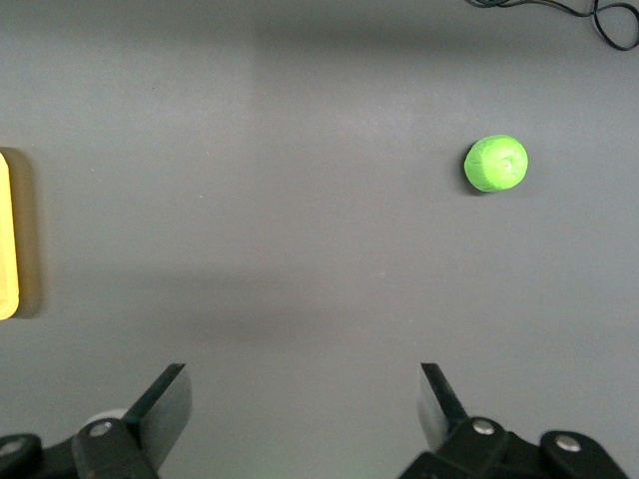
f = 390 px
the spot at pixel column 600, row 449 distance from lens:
9.4 cm
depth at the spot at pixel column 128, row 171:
55.4 cm
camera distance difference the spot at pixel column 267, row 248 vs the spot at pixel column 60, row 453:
46.7 cm
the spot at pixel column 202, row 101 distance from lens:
53.5 cm
